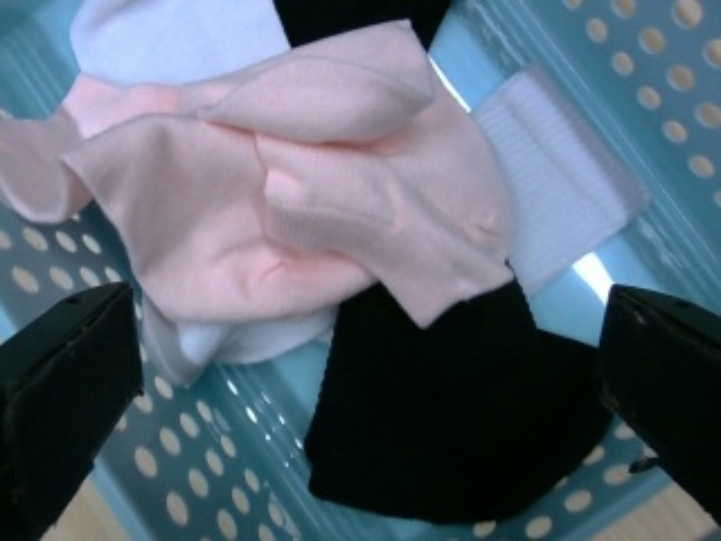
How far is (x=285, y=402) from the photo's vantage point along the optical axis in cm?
19.5

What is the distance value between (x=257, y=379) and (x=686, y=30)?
0.606 ft

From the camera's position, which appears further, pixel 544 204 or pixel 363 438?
pixel 544 204

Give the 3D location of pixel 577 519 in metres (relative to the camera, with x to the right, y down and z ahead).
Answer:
(0.066, 0.076, 0.154)

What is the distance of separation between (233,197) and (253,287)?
0.029 meters

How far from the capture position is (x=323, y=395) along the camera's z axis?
174 mm

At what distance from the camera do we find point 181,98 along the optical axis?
0.174 metres

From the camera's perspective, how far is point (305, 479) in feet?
0.636

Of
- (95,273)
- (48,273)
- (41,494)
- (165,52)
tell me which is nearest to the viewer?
(41,494)

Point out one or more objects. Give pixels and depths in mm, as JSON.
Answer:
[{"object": "pale pink sock", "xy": [296, 213], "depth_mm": 151}, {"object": "black sock", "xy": [454, 415], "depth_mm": 177}, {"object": "white ribbed sock", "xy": [555, 188], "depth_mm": 194}]

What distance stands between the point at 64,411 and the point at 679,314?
9.3 centimetres

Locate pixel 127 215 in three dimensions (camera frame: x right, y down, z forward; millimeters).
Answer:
(-62, -15, 125)

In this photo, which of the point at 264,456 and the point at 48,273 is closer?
the point at 48,273

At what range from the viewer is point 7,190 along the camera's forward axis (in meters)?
0.134

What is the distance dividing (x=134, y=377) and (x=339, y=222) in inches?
3.29

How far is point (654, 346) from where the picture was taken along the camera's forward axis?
81 millimetres

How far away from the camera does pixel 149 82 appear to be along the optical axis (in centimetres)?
17.8

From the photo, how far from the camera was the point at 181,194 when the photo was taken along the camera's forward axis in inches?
5.40
